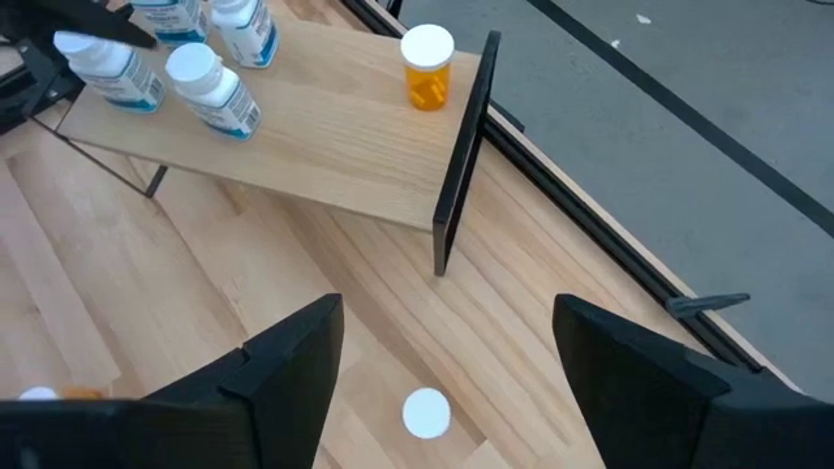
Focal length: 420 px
Question: right or left: where does the orange medicine bottle @ (426, 44) have to go to get to the white-capped bottle @ (210, 85)?
Answer: Left.

Question: Would the gripper fingertips overshoot the orange medicine bottle @ (426, 44) given a forward move of 10 cm? Answer yes or no.
Answer: No.

Question: If the gripper moves 40 cm straight forward, do its fingertips overshoot the position level with the white-capped bottle @ (210, 85)? Answer yes or no.
Answer: Yes.

